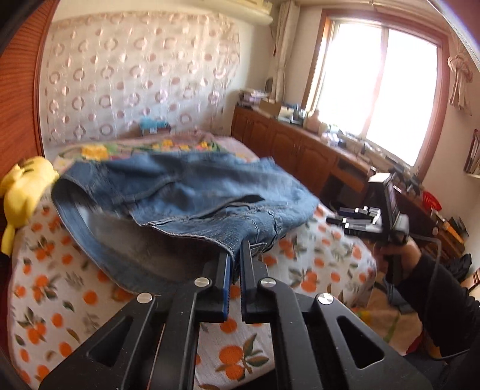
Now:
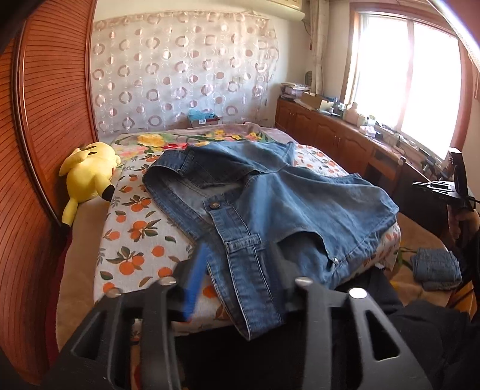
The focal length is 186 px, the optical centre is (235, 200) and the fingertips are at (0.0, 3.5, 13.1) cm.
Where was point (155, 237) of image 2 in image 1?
[54, 300]
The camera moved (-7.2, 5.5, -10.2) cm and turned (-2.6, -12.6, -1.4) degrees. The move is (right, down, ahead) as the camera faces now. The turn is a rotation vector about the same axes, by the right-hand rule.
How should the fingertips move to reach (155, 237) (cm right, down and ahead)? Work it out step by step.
Same point in image 1: (54, 300)
Lens distortion: too large to triangulate
Depth by eye ≈ 26.8 cm
Right of the camera ≈ -12.5 cm
Down from the camera ≈ 5.8 cm
From the fingertips = (right, down, depth) - fingertips = (-12.5, 5.8, 26.8) - (0.0, 3.5, 13.1) = (-12.5, 2.3, 13.7) cm
Between the fingers? no
